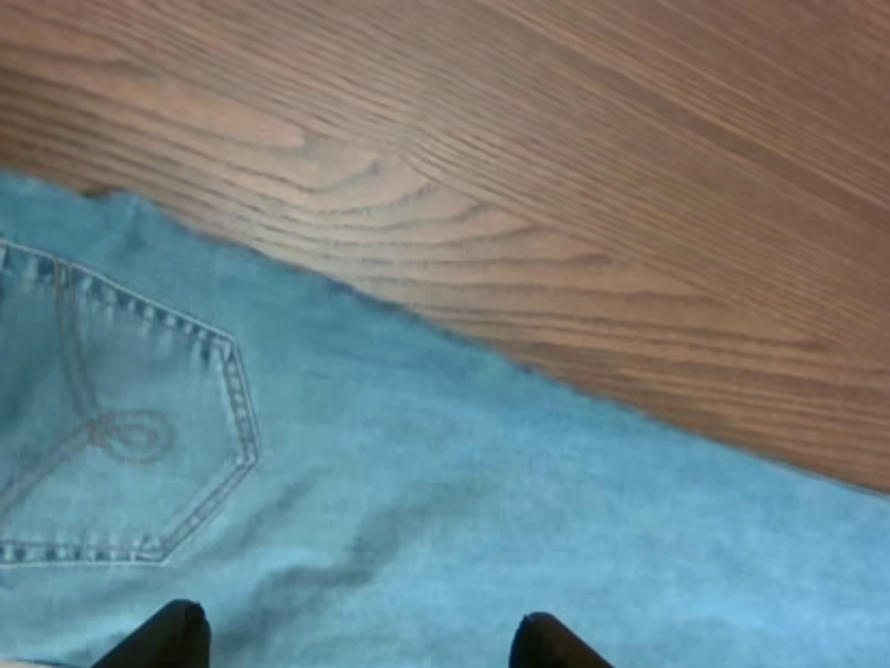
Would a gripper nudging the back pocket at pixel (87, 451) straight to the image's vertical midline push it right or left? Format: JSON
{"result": "right"}
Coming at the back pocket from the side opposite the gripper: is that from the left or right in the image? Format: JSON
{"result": "left"}
